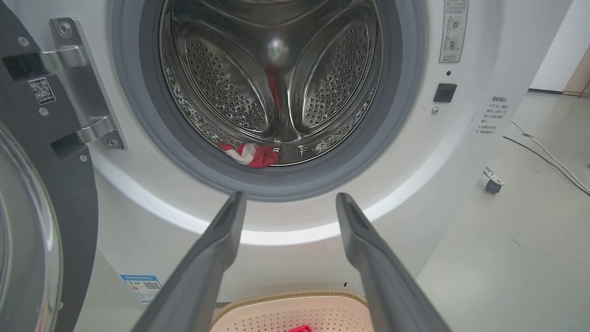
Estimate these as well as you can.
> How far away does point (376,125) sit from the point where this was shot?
10.7 inches
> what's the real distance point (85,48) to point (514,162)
59.7 inches
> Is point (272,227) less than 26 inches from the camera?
Yes
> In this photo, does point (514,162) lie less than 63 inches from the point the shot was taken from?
Yes
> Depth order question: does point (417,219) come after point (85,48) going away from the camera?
Yes
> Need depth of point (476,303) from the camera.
19.3 inches
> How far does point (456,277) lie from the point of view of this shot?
21.5 inches
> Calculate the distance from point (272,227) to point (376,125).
8.4 inches
